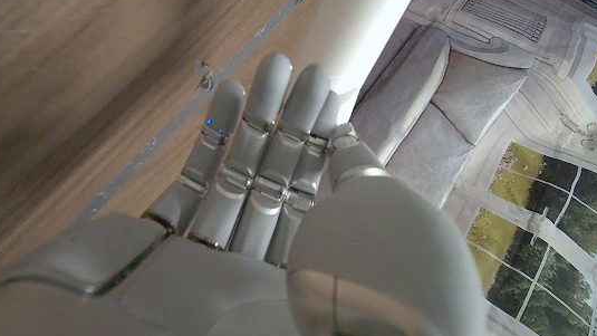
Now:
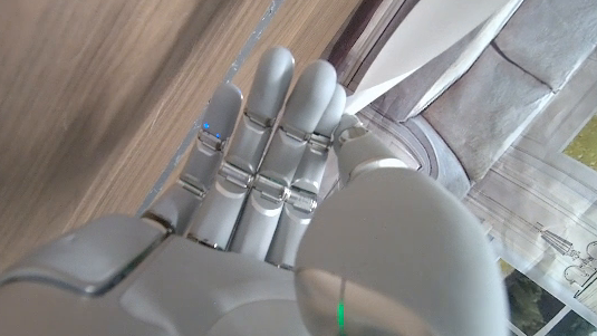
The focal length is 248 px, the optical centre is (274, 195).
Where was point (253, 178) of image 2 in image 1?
moved
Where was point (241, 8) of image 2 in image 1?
[103, 146]
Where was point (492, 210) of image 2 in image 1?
hidden
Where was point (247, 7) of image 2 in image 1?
[112, 144]
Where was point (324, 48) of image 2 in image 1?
hidden
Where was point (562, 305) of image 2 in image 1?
out of view
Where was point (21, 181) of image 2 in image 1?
out of view
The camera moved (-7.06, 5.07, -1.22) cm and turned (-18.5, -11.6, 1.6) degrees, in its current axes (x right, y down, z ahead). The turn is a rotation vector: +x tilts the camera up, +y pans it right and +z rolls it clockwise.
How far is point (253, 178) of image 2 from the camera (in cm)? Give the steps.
In image 1: it moved, so can't triangulate
Depth by eye ≈ 11.5 cm
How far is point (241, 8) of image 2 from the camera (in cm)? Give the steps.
In image 1: (103, 146)
Lens distortion: small, but non-square pixels can throw off triangulation
Depth by eye ≈ 21.6 cm
